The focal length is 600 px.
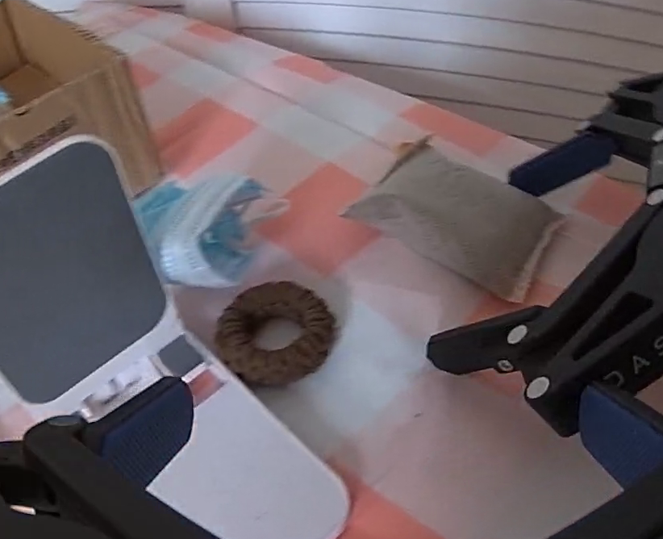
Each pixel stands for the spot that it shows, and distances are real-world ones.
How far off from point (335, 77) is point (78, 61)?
0.162 meters

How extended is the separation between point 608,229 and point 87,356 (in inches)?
8.88

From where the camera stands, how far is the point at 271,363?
21.8 cm

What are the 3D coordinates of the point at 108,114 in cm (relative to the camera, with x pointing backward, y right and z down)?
(-26.5, -10.7, -7.2)

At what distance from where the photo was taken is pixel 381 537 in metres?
0.178

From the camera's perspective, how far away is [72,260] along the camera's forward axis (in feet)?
0.546

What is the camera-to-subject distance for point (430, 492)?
18.7 centimetres

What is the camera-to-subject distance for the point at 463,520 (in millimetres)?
178

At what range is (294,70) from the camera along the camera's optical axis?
0.381m

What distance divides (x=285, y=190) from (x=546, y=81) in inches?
9.64

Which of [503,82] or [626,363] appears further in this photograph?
[503,82]

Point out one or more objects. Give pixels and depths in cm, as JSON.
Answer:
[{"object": "white phone stand", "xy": [54, 265], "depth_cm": 16.2}]

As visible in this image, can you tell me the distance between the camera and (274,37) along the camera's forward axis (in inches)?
19.02

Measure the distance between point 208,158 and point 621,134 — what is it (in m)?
0.215

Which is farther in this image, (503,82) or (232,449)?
(503,82)

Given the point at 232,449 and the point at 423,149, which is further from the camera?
the point at 423,149

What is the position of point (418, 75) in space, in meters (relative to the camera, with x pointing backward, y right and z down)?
(-0.461, 0.068, -0.155)

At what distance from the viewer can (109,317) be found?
188 mm
